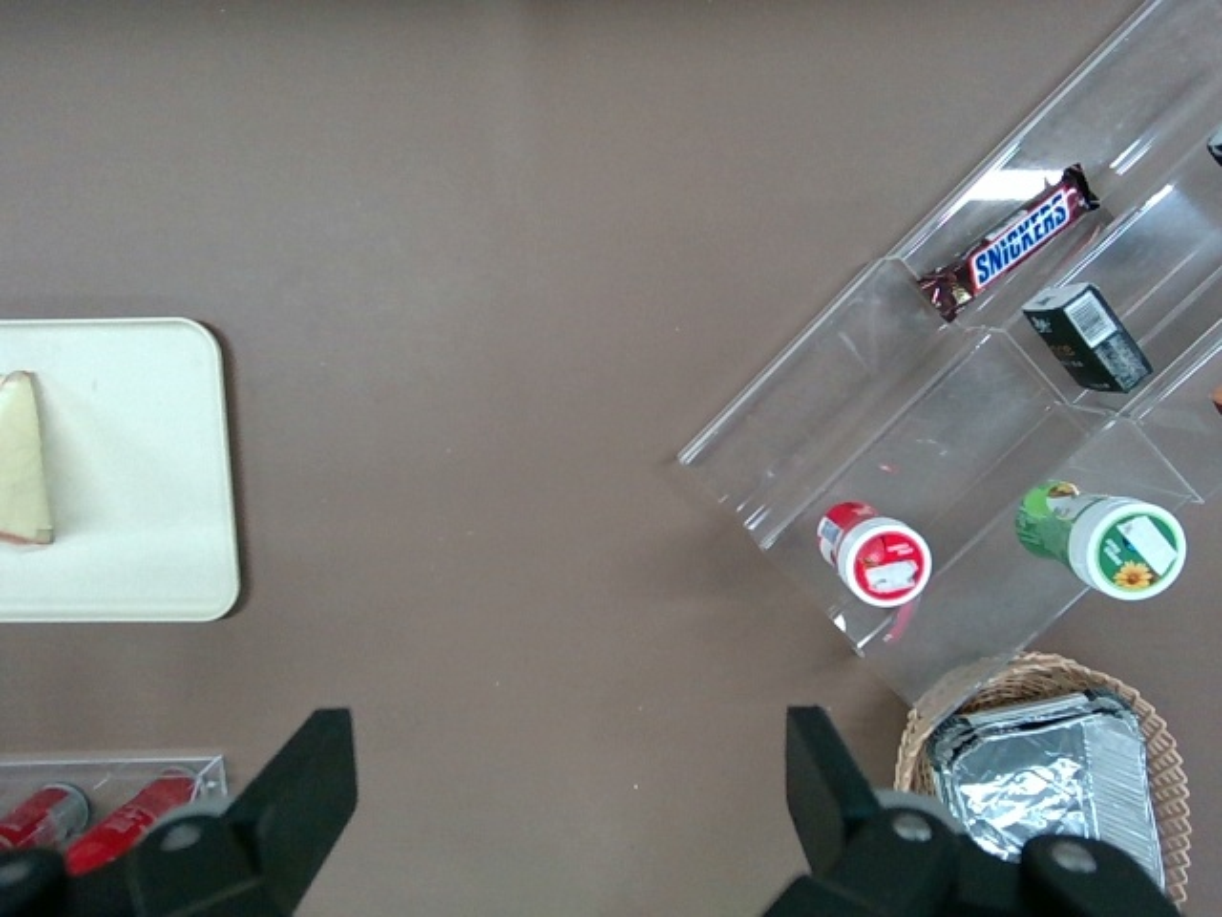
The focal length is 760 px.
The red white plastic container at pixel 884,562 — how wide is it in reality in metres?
0.045

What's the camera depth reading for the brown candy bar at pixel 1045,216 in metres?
0.524

